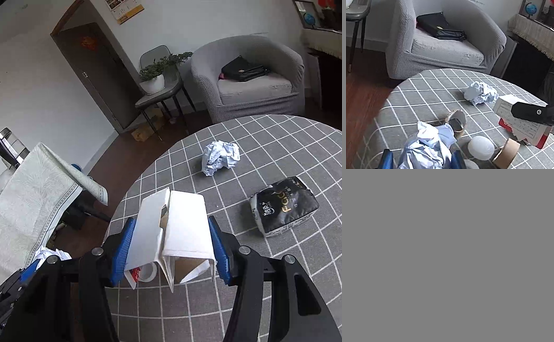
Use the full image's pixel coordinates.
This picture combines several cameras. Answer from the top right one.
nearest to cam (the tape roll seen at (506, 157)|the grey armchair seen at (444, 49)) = tape roll
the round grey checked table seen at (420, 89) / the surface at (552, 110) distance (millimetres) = 251
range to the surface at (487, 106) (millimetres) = 391
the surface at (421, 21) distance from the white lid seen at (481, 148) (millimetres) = 1265
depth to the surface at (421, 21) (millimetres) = 1371
